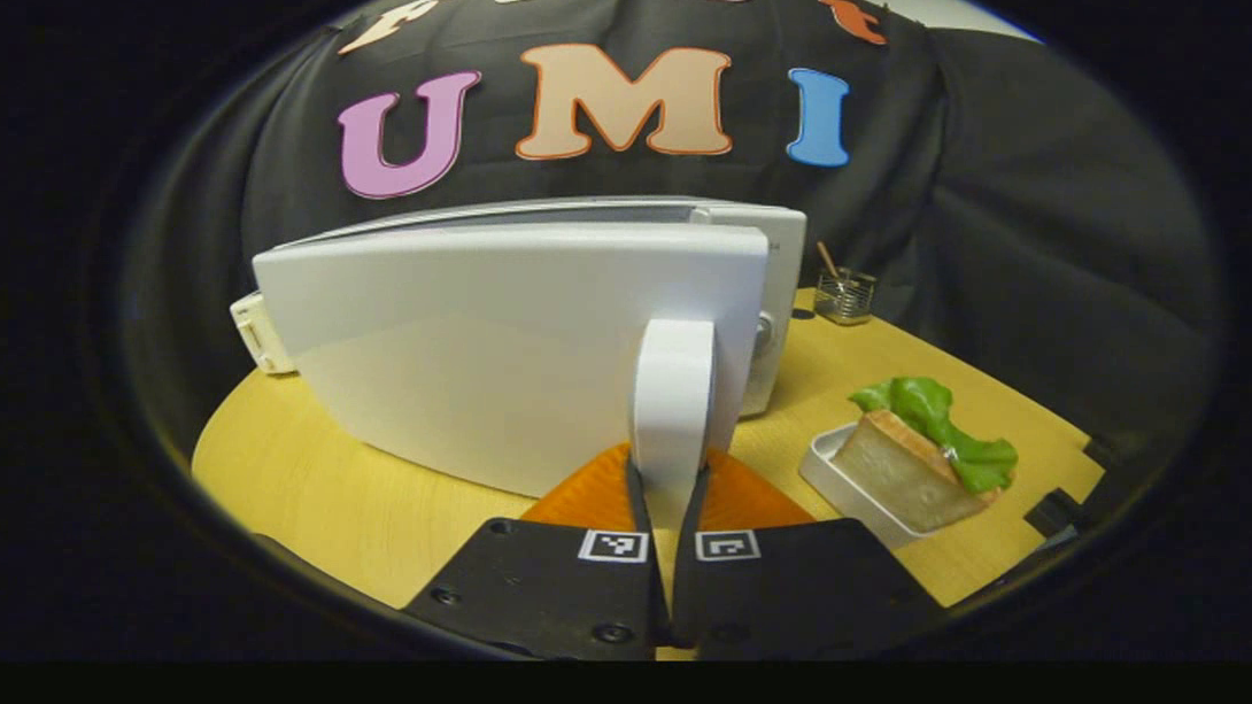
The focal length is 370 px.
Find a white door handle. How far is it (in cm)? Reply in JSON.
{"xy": [672, 385], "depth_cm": 10.6}
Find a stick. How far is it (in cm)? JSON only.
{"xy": [826, 258], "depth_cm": 62.1}
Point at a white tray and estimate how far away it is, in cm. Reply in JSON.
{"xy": [842, 485], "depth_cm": 20.0}
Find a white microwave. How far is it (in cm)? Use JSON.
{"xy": [779, 241], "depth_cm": 25.1}
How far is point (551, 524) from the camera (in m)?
0.07
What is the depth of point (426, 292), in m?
0.13
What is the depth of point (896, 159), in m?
0.63
